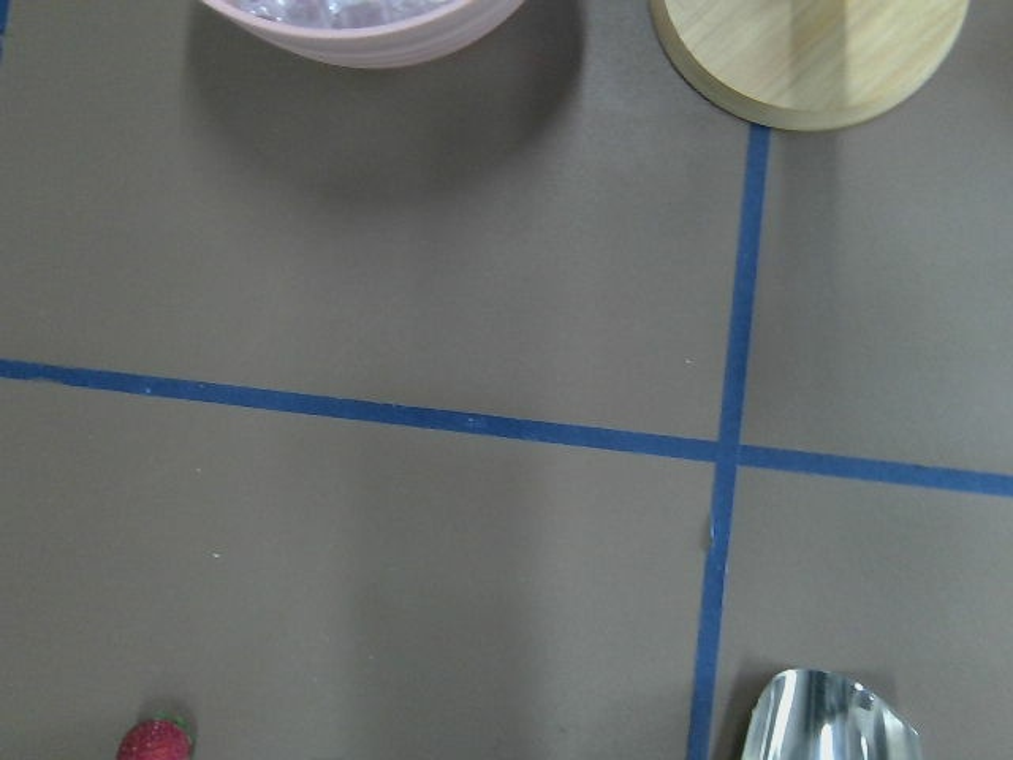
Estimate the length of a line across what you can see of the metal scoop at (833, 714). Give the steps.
Physical span ≈ 6.2 cm
Opposite edges: (752, 714), (896, 714)
Span in the image = 896 - 752 = 144 px
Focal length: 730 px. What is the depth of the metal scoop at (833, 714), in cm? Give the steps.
Depth = focal length · physical span / span in the image = 730 · 6.2 / 144 = 31.4 cm
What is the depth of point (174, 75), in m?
0.375
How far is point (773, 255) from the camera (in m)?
0.346
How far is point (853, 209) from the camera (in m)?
0.344
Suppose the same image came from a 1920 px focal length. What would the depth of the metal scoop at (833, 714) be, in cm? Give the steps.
Depth = focal length · physical span / span in the image = 1920 · 6.2 / 144 = 82.7 cm
